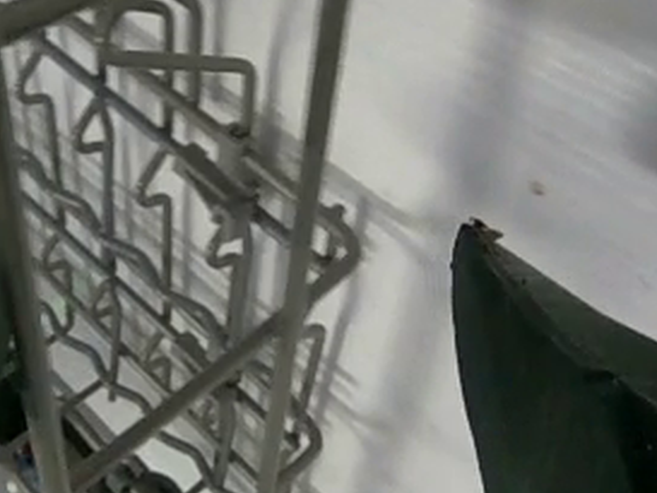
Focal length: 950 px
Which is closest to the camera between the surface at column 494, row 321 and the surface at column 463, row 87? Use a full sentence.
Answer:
Comparing how far the surface at column 494, row 321 and the surface at column 463, row 87 are from the camera, the nearer is the surface at column 494, row 321.
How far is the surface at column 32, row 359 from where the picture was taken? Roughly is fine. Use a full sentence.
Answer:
The surface at column 32, row 359 lies at roughly 14 cm from the camera.
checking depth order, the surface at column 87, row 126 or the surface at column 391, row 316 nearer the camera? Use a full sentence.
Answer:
Comparing the surface at column 87, row 126 and the surface at column 391, row 316, the smaller distance from the camera belongs to the surface at column 391, row 316.
